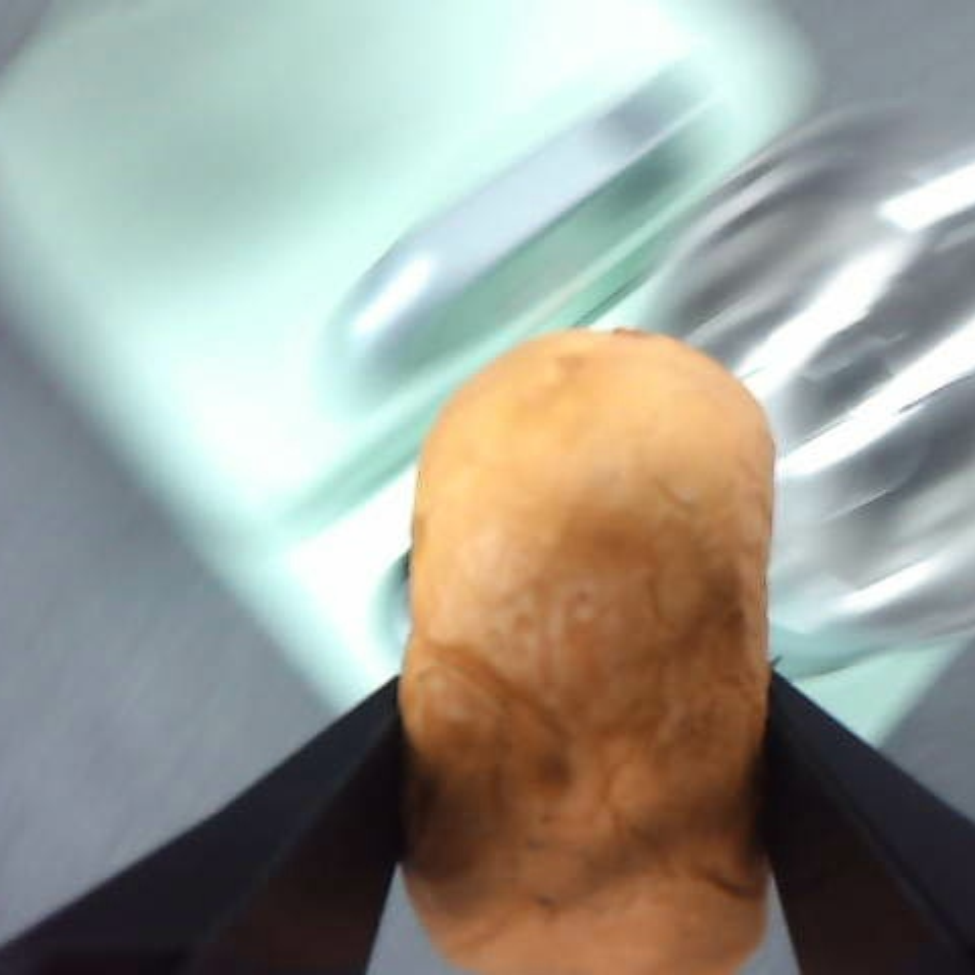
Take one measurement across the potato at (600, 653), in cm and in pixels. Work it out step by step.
Physical size ≈ 4.4 cm
Opposite edges: (407, 651), (767, 655)
Apparent size = √((767 − 407)² + (655 − 651)²) = 360 px
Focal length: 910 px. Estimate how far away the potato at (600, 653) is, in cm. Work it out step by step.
Depth = focal length × physical size ÷ apparent size = 910 × 4.4 ÷ 360 = 11.1 cm
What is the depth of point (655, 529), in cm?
10.7
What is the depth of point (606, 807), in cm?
10.5
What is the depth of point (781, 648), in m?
0.303
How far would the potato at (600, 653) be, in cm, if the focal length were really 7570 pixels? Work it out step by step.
Depth = focal length × physical size ÷ apparent size = 7570 × 4.4 ÷ 360 = 92.5 cm
